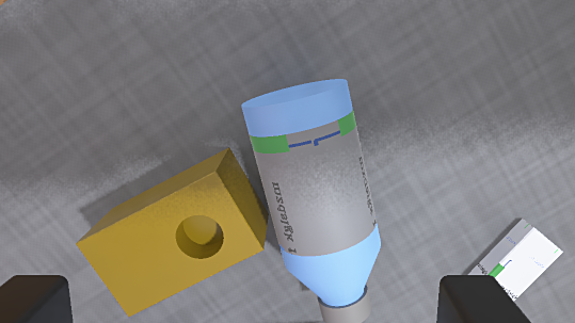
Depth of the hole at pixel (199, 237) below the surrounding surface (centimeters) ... 1.5
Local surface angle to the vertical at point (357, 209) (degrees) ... 49
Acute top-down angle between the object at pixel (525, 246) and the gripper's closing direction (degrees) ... 51
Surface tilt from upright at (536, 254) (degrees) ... 90
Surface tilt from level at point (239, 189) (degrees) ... 90
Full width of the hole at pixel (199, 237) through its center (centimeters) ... 2.5
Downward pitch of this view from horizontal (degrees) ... 73
